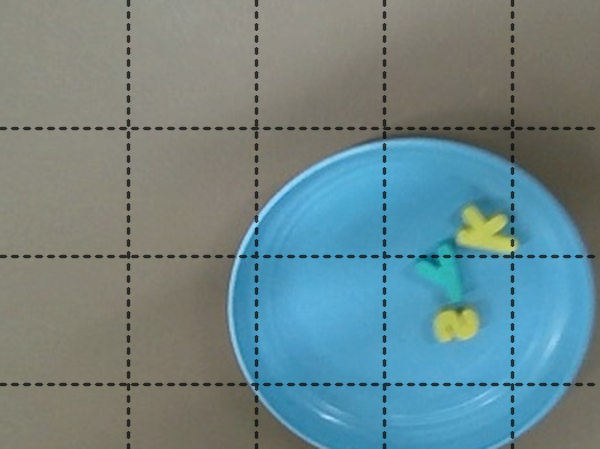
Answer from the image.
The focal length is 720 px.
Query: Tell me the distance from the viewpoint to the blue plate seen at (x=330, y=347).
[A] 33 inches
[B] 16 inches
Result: [B] 16 inches
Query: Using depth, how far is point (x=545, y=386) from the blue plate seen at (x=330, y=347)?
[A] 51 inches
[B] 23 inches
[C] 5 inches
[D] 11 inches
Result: [C] 5 inches
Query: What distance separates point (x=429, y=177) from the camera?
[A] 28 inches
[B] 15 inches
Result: [B] 15 inches
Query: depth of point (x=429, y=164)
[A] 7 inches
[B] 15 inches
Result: [B] 15 inches
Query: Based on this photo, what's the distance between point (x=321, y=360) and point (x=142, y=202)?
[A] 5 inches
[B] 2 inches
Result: [A] 5 inches
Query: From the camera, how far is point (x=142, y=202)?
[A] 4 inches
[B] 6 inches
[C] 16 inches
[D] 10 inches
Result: [C] 16 inches
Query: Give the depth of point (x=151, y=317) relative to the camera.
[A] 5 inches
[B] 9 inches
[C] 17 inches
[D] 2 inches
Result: [C] 17 inches
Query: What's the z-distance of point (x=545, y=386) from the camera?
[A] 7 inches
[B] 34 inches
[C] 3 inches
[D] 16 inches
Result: [D] 16 inches
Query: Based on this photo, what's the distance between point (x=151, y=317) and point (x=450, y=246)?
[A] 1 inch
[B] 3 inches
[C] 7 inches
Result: [C] 7 inches
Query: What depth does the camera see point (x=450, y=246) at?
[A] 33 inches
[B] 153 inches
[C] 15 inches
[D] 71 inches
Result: [C] 15 inches
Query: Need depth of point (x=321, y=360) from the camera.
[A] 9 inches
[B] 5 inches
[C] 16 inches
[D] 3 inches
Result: [C] 16 inches
